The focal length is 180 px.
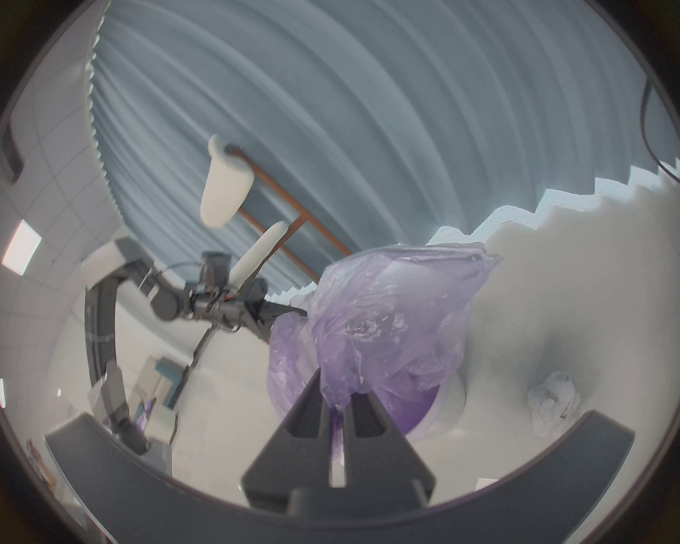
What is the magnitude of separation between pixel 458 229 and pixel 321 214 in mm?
492

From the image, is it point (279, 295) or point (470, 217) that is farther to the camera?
point (279, 295)

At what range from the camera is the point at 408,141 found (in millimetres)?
414

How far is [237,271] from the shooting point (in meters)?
0.42

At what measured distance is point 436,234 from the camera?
644mm

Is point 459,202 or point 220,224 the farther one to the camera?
point 220,224

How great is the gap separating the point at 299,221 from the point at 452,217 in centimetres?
51.6

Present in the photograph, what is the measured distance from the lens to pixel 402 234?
632 millimetres

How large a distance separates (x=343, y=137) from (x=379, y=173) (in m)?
0.15

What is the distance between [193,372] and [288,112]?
3.66 m

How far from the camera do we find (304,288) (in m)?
1.16

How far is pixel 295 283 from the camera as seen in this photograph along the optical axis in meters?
1.15

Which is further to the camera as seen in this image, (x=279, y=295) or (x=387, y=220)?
(x=279, y=295)

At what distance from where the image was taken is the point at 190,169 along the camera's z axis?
2.175 feet

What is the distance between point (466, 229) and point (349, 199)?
0.41m

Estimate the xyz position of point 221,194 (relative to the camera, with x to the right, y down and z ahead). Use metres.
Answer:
(-0.477, -0.312, 0.627)

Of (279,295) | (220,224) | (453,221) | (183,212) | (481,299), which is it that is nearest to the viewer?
(481,299)

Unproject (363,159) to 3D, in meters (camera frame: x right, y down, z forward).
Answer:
(0.067, -0.329, 0.485)

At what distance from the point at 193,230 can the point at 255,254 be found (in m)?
1.09

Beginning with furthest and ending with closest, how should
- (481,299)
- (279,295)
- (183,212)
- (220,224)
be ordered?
(279,295) > (183,212) > (220,224) > (481,299)

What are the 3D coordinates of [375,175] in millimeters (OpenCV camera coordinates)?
(108, -293, 509)

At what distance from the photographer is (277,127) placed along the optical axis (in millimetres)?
478

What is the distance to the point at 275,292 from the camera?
1.39 metres
